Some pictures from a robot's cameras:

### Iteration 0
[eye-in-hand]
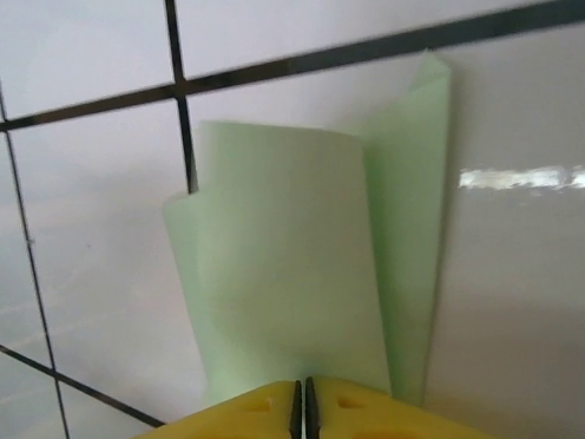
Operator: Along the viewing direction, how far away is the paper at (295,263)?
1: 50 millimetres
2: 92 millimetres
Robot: 2
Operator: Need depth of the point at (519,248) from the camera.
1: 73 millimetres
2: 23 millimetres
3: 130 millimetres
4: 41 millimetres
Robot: 1

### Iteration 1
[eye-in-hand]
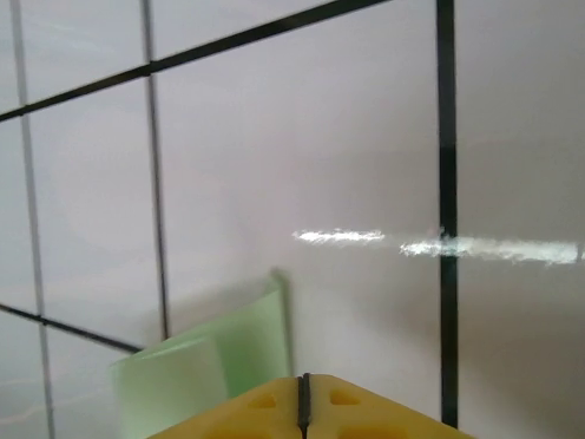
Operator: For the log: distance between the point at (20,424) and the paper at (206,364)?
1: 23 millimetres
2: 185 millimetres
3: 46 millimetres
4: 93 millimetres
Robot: 2
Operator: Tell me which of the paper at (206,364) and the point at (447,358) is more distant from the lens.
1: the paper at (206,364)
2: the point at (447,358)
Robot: 1
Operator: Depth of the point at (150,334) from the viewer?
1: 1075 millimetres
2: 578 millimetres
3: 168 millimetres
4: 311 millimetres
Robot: 3

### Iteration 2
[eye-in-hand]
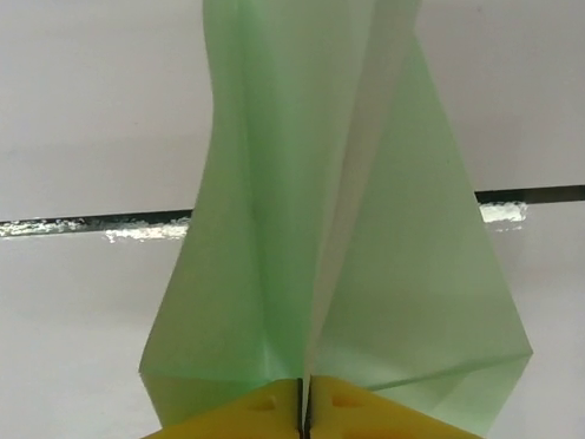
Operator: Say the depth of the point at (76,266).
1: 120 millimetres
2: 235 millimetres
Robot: 1
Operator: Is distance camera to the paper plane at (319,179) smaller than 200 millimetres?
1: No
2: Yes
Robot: 2
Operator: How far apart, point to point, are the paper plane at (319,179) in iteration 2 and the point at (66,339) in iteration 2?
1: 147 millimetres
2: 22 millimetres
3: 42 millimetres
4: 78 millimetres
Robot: 4
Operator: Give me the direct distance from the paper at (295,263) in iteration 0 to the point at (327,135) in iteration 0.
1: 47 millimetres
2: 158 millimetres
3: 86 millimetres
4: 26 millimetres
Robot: 4
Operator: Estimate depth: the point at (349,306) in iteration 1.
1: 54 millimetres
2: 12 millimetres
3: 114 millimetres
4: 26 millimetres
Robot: 3
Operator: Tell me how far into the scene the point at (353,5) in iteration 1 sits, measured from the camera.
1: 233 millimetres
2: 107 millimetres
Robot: 2
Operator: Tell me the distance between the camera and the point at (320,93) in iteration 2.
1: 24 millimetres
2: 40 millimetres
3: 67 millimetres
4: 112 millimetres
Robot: 4
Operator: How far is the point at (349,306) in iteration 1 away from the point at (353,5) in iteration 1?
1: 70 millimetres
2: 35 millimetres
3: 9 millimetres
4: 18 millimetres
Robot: 1
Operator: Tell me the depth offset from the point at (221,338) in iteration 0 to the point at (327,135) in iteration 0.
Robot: -26 millimetres
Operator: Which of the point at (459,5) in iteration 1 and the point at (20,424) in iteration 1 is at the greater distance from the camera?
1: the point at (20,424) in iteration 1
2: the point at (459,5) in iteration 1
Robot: 1
